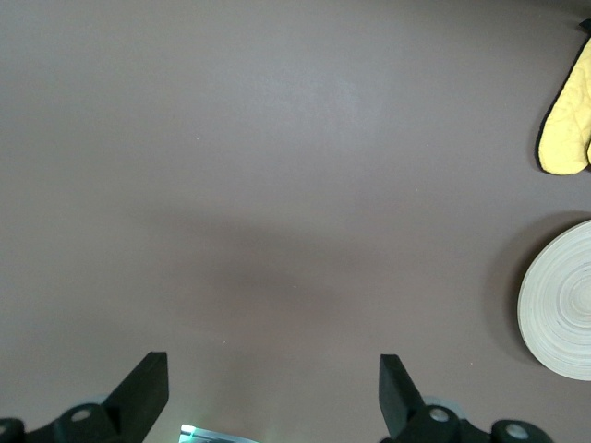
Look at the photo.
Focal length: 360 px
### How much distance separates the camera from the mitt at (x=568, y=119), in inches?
approximately 22.2 in

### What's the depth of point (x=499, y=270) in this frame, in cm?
approximately 62.9 cm

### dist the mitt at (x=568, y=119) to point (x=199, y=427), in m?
approximately 0.846 m

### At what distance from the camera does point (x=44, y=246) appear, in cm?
approximately 61.3 cm

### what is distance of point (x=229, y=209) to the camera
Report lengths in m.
approximately 0.601 m

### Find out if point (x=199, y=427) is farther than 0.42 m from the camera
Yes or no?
yes

